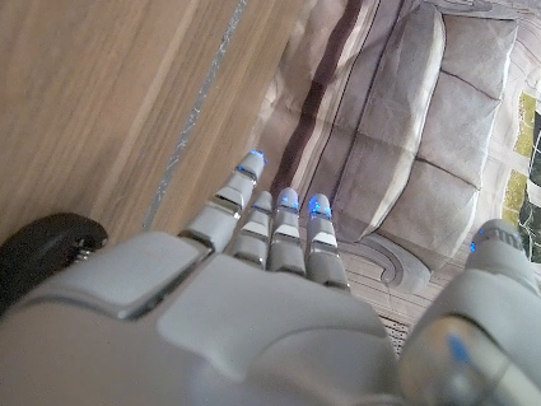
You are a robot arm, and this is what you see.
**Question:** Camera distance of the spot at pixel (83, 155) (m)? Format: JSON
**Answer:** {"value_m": 0.194}

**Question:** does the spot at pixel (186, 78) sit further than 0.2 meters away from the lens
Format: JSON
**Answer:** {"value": true}

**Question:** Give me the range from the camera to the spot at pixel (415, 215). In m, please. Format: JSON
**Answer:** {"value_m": 0.489}

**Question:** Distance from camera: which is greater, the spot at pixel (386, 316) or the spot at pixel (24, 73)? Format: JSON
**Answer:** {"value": "spot at pixel (386, 316)"}

